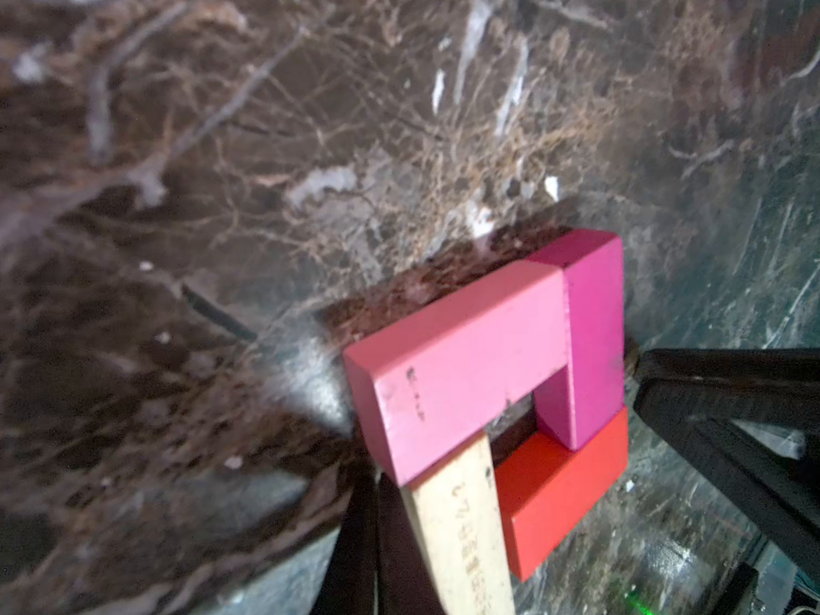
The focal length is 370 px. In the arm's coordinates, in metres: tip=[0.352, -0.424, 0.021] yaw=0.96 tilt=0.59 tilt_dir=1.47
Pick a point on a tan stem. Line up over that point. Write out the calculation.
Tan stem: at (465, 535)
Going straight down, the gripper lands at: (367, 487)
Error right in the picture ≈ 0.021 m
Error up in the picture ≈ -0.012 m
Picture right, in the arm's axes = (cos(yaw), sin(yaw)) = (cos(0.96), sin(0.96)) = (0.574, 0.819)
Picture up, in the arm's axes = (-sin(yaw), cos(yaw)) = (-0.819, 0.574)
Move = error right × picture right + error up × picture up = 0.021 × (0.574, 0.819) + (-0.012) × (-0.819, 0.574) = (0.022, 0.010) m
Target = tip + move = (0.352, -0.424) + (0.022, 0.010) = (0.374, -0.414) m
Length of the move = √(0.022² + 0.010²) = 0.024 m
Lined up already (within 0.02 m)? 0.024 ≥ 0.02, so no
